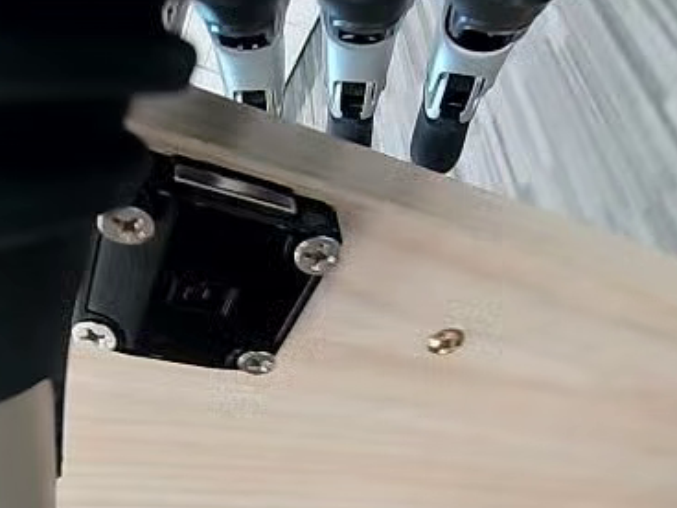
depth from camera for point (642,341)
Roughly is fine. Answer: 13 centimeters
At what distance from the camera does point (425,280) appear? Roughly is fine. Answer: 10 centimeters
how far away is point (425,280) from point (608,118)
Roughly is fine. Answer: 97 centimeters
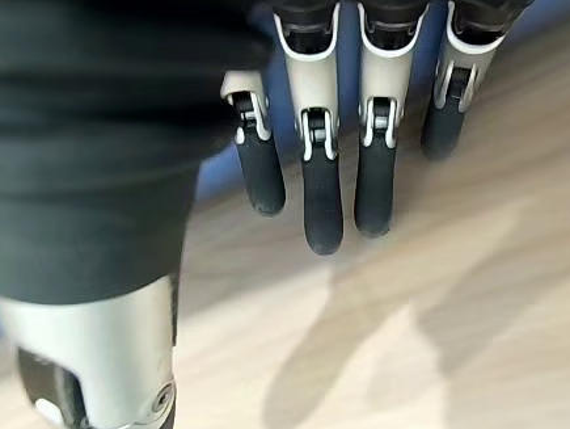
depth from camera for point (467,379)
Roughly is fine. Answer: 14 centimeters
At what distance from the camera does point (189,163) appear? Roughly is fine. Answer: 7 centimeters
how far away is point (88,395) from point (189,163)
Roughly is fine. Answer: 5 centimeters
